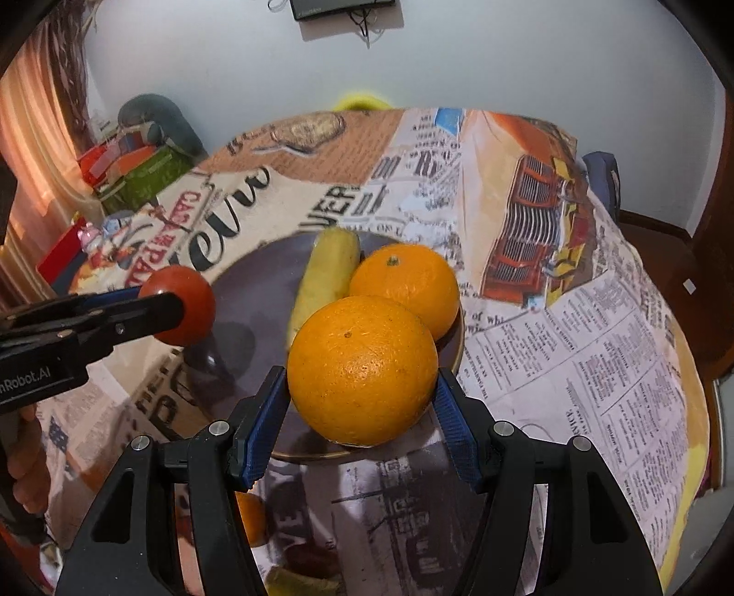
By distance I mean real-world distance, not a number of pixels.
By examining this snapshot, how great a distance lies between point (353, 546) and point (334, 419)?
0.280 ft

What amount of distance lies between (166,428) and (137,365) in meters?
0.09

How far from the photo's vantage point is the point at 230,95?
987 millimetres

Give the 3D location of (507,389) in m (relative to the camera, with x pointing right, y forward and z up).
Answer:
(0.087, 0.146, -0.051)

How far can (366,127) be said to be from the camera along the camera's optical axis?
41.2 centimetres

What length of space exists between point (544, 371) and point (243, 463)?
169mm

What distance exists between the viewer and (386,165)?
1.128ft

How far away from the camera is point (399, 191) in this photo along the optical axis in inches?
11.70

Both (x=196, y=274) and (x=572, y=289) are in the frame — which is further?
(x=572, y=289)

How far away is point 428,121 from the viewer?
383 millimetres

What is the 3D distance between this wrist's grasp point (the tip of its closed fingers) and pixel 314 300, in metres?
0.06

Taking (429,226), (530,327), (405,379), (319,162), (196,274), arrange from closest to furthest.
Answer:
(405,379) < (196,274) < (530,327) < (429,226) < (319,162)

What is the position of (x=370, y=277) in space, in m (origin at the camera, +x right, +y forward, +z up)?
(0.006, 0.159, 0.015)

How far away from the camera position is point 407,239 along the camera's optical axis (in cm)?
25.5

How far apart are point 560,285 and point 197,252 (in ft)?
1.18

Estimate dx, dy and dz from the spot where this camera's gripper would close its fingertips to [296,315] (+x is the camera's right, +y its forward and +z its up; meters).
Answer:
(-0.039, 0.040, 0.030)

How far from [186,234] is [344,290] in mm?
283

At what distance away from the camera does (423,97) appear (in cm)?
91.6

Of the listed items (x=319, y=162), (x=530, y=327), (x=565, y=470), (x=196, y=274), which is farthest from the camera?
(x=319, y=162)

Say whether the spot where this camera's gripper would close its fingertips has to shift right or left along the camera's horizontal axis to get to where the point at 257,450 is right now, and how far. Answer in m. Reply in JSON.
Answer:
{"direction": "left", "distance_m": 0.031}

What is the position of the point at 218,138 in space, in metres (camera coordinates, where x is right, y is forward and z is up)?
(-0.737, 1.174, 0.870)

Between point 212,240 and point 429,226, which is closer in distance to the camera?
point 429,226

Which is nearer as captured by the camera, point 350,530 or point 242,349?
point 350,530

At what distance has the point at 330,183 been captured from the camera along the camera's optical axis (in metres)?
0.34

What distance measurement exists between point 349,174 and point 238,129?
1205mm

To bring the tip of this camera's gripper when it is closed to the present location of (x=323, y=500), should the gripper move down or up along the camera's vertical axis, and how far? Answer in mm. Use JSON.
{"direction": "down", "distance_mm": 68}

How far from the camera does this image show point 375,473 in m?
0.13
